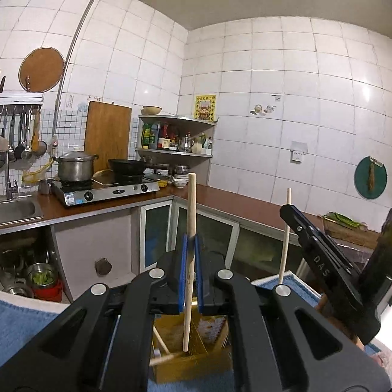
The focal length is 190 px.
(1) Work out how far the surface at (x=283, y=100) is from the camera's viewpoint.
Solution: 134.9 cm
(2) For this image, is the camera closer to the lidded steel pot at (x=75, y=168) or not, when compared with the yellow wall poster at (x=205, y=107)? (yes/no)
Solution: Yes
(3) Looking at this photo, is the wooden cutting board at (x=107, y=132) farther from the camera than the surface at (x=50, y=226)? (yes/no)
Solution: Yes
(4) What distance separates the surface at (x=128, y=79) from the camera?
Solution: 137.9 cm
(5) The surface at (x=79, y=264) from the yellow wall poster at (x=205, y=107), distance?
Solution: 180.9 cm
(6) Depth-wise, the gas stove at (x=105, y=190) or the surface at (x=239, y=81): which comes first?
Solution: The gas stove at (x=105, y=190)
